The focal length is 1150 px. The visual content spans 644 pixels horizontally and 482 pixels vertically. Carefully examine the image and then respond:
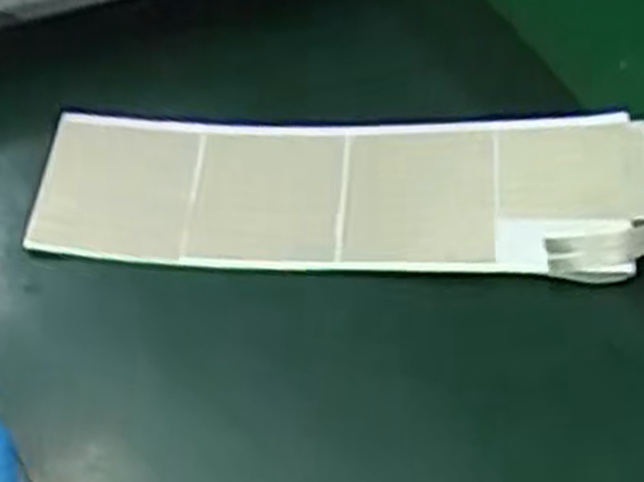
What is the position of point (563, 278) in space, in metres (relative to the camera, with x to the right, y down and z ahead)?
(0.070, 0.011, 0.335)

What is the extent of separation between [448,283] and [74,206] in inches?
4.50

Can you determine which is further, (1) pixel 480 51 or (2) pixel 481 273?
(1) pixel 480 51

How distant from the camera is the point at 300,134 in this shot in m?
0.367

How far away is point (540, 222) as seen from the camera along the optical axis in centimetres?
33.8

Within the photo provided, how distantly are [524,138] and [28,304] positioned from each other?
16.1 cm

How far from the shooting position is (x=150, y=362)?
34.9 centimetres

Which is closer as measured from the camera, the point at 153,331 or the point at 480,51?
the point at 153,331

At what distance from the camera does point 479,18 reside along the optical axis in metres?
0.424

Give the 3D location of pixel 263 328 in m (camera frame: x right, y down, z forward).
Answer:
(-0.017, 0.026, 0.339)

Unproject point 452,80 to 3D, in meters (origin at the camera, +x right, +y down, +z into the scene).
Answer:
(0.056, -0.068, 0.489)

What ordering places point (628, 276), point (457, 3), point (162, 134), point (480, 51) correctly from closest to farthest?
point (628, 276) → point (162, 134) → point (457, 3) → point (480, 51)

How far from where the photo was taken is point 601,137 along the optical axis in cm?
35.6

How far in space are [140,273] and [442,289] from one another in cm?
8.9

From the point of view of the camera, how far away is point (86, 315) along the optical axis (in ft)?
1.139

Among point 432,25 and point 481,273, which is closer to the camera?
point 481,273

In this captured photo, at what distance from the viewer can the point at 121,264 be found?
1.107 feet

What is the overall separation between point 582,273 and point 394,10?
0.140 meters

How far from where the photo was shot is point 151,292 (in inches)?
13.40

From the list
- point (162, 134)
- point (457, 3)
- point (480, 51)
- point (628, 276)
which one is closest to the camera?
point (628, 276)

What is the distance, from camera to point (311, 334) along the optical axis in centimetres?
33.8

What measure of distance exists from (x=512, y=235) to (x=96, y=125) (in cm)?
13.6
